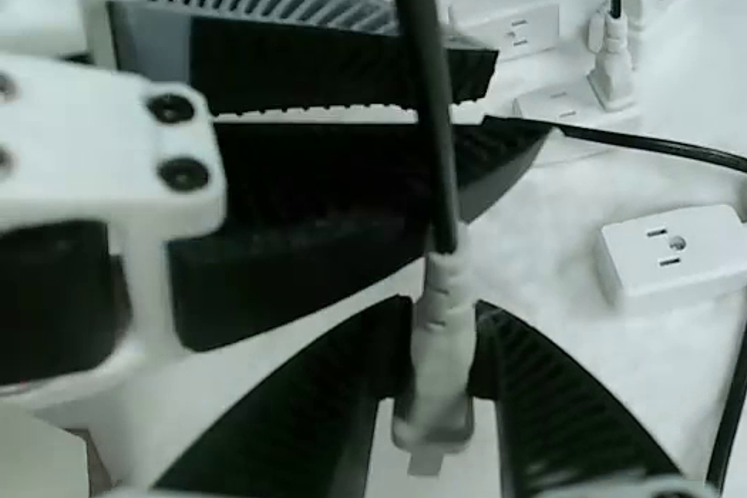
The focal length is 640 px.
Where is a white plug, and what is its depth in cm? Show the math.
Position in the image: (685, 256)
Edges: (674, 211), (694, 302)
Apparent size = sqrt((694 - 674)^2 + (302 - 211)^2) = 93 px
Actual size ≈ 3.1 cm
Depth = focal length * actual size / apparent size = 640 * 3.1 / 93 = 21.3 cm
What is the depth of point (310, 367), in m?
0.107
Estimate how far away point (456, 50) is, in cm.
12.8
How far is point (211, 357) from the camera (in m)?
0.237
